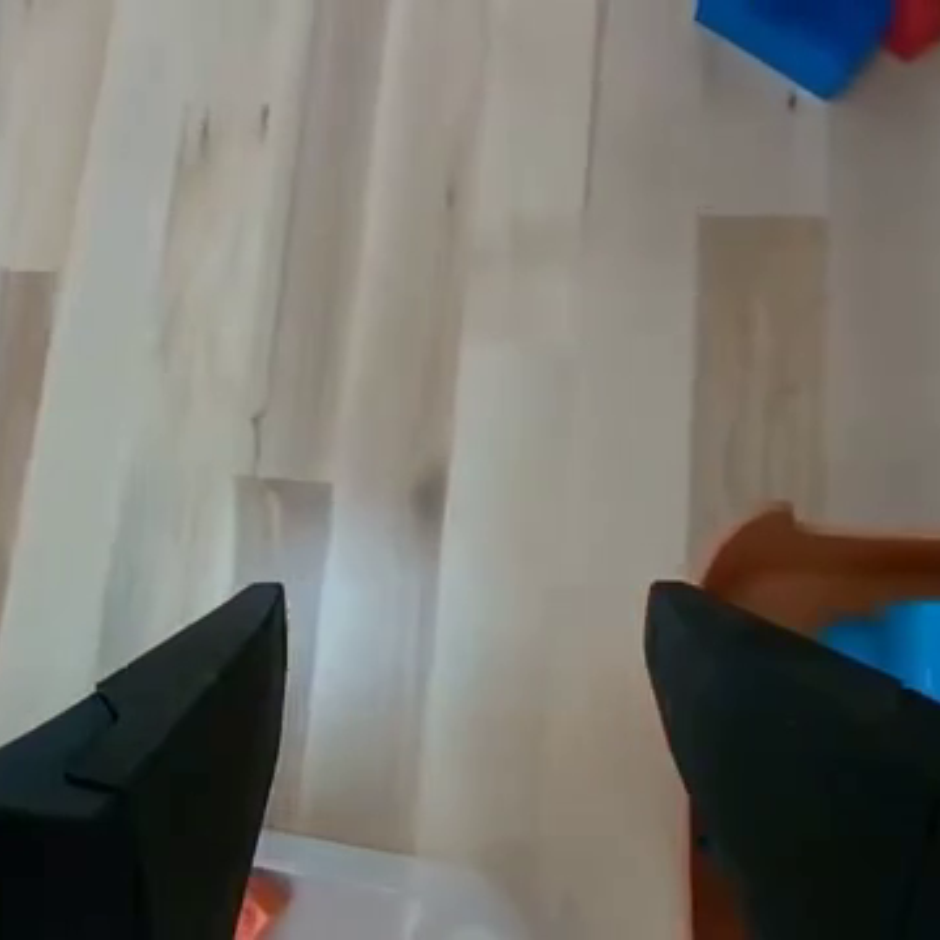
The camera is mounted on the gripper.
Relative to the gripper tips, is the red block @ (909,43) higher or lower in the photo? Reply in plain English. In the photo, the red block @ (909,43) appears higher than the gripper tips.
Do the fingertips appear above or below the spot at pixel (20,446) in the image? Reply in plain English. In the image, the fingertips are below the spot at pixel (20,446).
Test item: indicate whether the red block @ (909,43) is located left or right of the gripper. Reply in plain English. To line up with the red block @ (909,43), the gripper must shift right.
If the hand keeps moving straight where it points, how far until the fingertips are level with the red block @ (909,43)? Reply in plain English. For the fingertips to be even with the red block @ (909,43), the arm must advance 0.26 meters.
